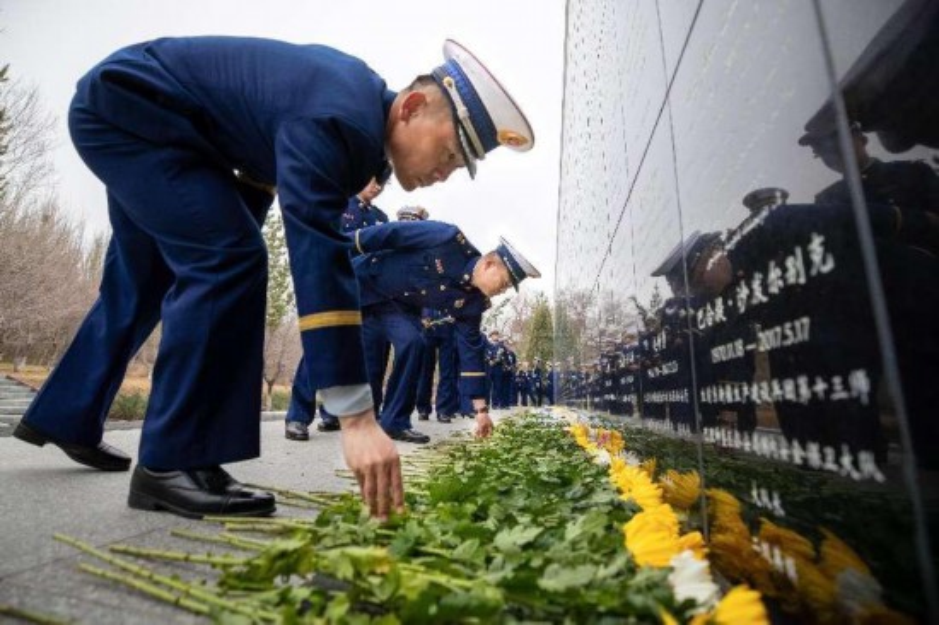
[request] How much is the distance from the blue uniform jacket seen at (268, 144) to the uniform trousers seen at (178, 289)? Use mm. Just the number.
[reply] 392
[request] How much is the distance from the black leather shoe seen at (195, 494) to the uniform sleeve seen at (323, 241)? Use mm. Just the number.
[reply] 626
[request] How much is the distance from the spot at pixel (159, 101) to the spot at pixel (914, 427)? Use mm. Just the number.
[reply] 1587
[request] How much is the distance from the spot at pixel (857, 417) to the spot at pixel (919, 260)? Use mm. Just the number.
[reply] 203
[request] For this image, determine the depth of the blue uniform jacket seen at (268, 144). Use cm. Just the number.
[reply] 161.6
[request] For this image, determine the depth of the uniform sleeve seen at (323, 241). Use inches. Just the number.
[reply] 53.8
